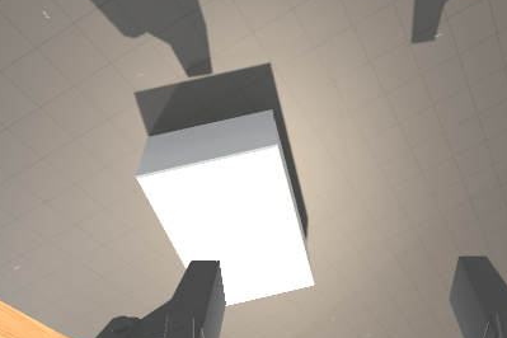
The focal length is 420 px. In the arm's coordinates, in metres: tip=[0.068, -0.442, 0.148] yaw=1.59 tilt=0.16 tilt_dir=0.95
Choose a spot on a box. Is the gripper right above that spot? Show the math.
Box: at (230, 203)
Spot straight below the gripper: (307, 152)
Gap right in the picture ≈ -0.035 m
Gap up in the picture ≈ -0.002 m
Picture right, in the arm's axes = (cos(yaw), sin(yaw)) = (cos(1.59), sin(1.59)) = (-0.019, 1.000)
Picture up, in the arm's axes = (-sin(yaw), cos(yaw)) = (-1.000, -0.019)
Move = gap right * picture right + gap up * picture up = -0.035 * (-0.019, 1.000) + (-0.002) * (-1.000, -0.019) = (0.003, -0.035) m
Goal = tip + move = (0.068, -0.442) + (0.003, -0.035) = (0.071, -0.477) m
Length of the move = sqrt(0.003^2 + (-0.035)^2) = 0.035 m
Lined up (within 0.02 m)? 0.035 >= 0.02, so no
